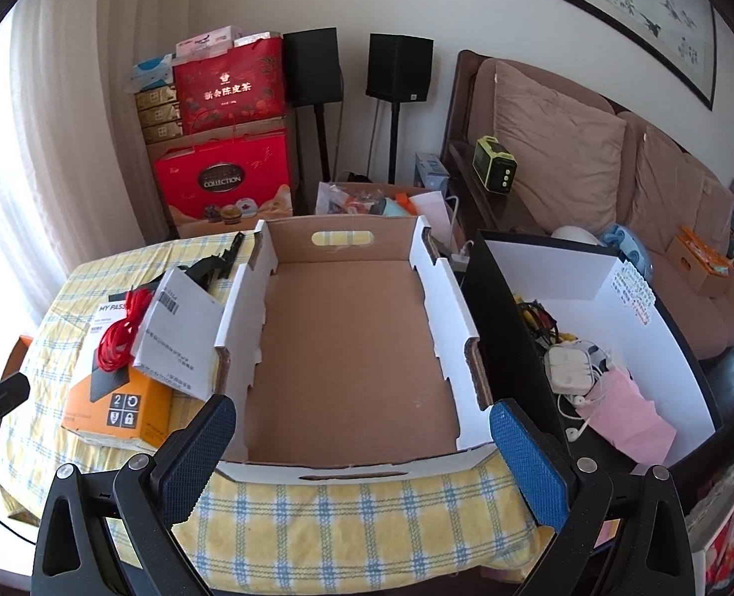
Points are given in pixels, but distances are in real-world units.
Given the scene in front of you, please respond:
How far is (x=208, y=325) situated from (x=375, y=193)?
0.625 metres

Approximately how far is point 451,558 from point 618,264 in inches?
19.15

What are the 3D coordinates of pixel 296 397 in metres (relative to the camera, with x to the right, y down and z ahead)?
(-0.057, 0.079, 0.233)

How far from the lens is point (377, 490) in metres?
0.183

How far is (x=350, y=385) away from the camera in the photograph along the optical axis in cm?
24.3

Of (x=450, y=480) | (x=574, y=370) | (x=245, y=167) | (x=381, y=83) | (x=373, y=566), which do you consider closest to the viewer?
(x=373, y=566)

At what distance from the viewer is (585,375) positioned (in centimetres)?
28.3

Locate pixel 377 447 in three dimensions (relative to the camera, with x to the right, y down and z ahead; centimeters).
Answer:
(0.8, 10.9, 20.5)

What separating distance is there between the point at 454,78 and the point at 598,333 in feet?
3.106

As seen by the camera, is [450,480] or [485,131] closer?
[450,480]

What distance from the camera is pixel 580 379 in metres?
0.280

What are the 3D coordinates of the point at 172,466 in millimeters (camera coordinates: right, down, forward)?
(-51, 44, 60)

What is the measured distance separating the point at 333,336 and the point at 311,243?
0.119 metres

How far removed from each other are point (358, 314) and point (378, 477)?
16.0 centimetres

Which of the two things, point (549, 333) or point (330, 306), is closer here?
point (330, 306)

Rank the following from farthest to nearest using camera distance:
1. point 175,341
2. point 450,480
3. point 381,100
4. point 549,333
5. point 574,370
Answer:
point 381,100 → point 549,333 → point 574,370 → point 175,341 → point 450,480

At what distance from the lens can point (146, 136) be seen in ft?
1.905

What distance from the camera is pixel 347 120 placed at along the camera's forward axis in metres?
0.919

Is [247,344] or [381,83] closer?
[247,344]

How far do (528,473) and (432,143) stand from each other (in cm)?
116.6

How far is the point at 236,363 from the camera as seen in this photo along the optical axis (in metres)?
0.208

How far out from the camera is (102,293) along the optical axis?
1.025ft

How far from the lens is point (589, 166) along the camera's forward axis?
0.723m
